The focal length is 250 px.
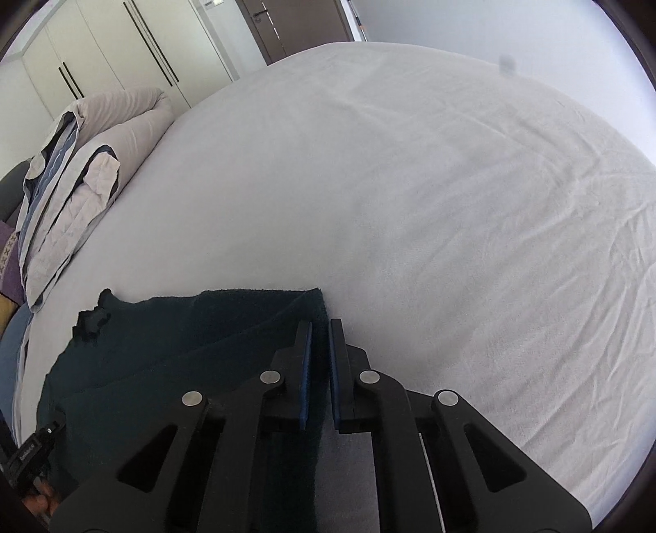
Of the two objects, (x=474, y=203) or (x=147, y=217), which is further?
(x=147, y=217)

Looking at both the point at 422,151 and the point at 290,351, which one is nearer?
the point at 290,351

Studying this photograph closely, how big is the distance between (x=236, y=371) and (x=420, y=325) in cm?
9.5

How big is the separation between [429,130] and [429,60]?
28.4 cm

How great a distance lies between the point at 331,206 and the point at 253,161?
0.14 m

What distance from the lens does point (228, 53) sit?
155.9 cm

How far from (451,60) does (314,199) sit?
384 mm

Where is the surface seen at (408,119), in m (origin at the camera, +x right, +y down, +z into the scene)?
(0.077, -0.129, 0.197)

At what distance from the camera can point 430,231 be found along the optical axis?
4.88 inches

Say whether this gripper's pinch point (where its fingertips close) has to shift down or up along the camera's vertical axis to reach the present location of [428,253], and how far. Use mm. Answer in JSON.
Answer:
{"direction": "up", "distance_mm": 40}

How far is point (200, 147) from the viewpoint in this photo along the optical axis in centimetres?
36.8

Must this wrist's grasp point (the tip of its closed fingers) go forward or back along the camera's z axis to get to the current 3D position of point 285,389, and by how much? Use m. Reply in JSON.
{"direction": "back", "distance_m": 0.054}

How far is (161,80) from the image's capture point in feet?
4.13

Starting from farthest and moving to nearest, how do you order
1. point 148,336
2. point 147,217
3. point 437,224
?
point 147,217, point 148,336, point 437,224

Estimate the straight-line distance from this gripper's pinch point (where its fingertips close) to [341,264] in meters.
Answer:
0.04

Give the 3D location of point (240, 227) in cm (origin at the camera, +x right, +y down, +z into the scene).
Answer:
(-6.3, -2.5, 18.3)

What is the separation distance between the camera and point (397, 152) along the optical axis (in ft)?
0.56

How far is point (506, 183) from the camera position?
0.12 metres

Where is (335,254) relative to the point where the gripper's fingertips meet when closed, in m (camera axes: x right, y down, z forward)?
(0.005, -0.040, 0.008)

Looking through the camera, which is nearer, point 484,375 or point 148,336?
point 484,375

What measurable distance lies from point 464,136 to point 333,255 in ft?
0.47

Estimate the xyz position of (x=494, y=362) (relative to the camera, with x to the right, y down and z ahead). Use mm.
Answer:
(68, 40, 78)

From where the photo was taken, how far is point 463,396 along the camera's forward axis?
0.248 ft

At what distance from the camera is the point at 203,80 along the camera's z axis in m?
1.53

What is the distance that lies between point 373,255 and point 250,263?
0.254 feet

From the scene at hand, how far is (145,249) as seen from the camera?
229 millimetres

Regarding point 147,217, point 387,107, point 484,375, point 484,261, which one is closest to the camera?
point 484,375
